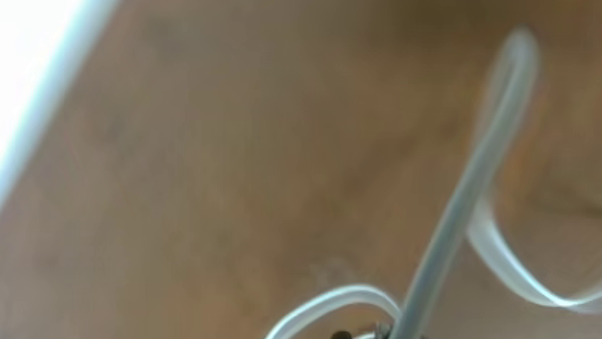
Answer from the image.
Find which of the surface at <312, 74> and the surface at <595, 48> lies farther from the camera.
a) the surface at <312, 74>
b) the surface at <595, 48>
a) the surface at <312, 74>
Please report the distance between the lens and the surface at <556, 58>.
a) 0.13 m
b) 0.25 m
b) 0.25 m
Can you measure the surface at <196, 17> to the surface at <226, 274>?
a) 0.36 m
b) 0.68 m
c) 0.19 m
c) 0.19 m
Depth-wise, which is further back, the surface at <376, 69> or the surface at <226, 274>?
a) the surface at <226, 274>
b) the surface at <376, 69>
a) the surface at <226, 274>
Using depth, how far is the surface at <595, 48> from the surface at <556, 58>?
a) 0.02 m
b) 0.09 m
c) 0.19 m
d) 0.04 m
a) 0.02 m
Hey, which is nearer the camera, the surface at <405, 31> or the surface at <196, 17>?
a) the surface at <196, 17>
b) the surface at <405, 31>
b) the surface at <405, 31>
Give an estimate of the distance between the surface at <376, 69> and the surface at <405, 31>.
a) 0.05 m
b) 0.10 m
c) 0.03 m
c) 0.03 m
